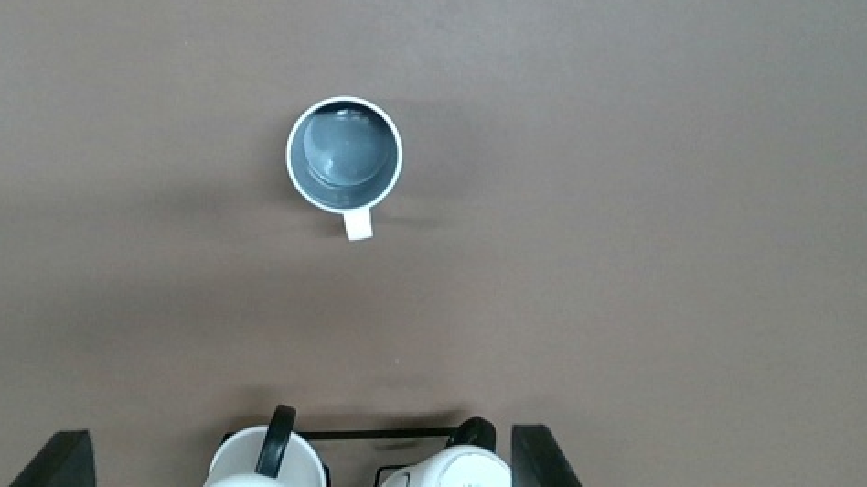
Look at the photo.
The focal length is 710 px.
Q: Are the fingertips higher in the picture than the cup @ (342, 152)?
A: No.
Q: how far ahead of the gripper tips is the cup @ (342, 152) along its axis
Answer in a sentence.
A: Along where the gripper points, the separation between its tips and the cup @ (342, 152) is 437 millimetres.
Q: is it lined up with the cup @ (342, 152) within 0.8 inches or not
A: no
